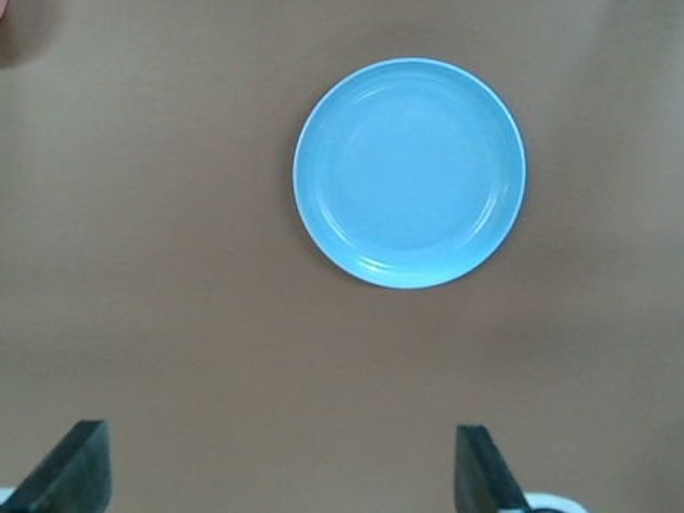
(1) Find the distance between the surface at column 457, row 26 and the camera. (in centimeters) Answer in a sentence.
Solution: The camera is separated from the surface at column 457, row 26 by 50.0 cm.
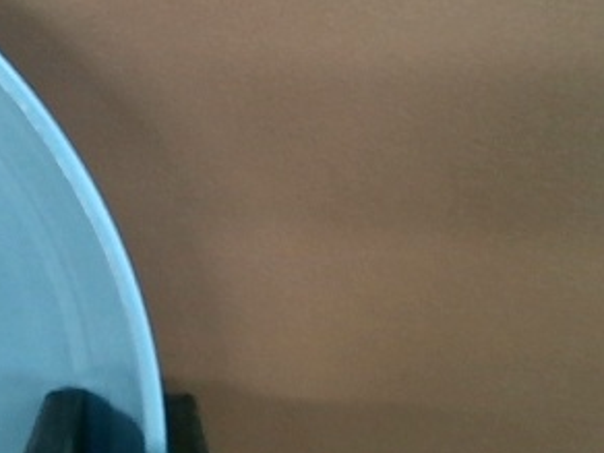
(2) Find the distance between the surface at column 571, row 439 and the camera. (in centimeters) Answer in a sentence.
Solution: The camera is separated from the surface at column 571, row 439 by 17.2 cm.
